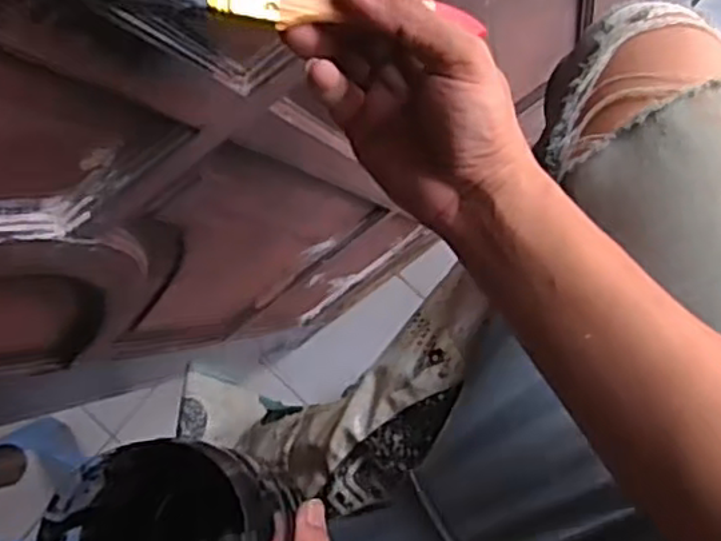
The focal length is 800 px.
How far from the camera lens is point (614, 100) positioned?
427mm

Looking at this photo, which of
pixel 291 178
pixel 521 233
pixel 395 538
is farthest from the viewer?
pixel 291 178

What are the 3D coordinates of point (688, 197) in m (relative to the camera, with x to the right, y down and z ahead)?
(0.171, -0.038, 0.391)

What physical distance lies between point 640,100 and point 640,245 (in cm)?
8.3

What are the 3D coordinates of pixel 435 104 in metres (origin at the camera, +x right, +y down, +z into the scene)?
(0.034, -0.071, 0.337)

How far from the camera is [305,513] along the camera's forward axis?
1.343 ft

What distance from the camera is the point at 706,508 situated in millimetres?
291

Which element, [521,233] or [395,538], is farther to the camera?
[395,538]

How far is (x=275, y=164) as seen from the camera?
2.063 feet

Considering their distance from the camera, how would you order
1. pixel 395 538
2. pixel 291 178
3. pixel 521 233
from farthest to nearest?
pixel 291 178 → pixel 395 538 → pixel 521 233

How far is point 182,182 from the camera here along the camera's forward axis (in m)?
0.573

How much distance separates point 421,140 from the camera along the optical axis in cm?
34.9

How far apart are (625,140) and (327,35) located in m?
0.174

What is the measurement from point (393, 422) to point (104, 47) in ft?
0.922

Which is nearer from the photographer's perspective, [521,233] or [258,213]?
[521,233]

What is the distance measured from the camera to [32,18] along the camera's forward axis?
330 mm

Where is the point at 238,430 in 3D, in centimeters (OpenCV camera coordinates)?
(-9.2, 12.8, 69.4)

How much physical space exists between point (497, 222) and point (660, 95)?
14.7 cm

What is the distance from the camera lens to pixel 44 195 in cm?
48.5

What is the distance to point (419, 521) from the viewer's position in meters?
0.436

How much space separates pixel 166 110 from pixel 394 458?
25.2 cm

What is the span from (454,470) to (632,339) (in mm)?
157
